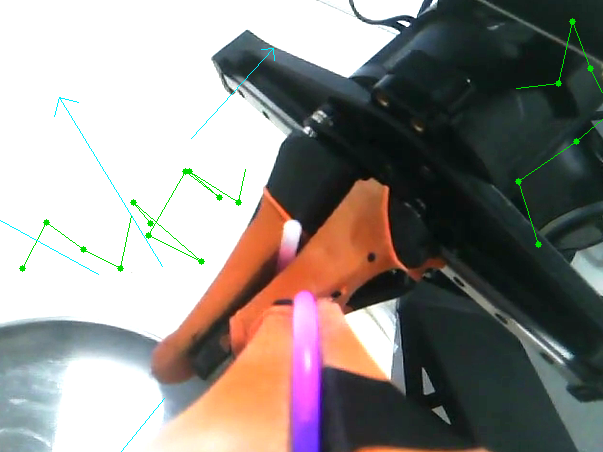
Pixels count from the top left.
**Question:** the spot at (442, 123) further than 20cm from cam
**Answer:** No

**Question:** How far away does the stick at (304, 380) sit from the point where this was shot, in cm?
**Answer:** 8.0

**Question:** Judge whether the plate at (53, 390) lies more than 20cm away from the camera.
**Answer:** Yes

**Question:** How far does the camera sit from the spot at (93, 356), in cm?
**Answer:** 30.2

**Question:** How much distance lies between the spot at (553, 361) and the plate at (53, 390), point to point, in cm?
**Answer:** 27.4

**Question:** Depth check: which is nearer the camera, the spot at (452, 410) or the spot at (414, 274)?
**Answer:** spot at (414, 274)

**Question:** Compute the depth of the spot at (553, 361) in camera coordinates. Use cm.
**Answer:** 13.2

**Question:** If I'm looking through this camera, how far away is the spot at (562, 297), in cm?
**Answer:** 12.7

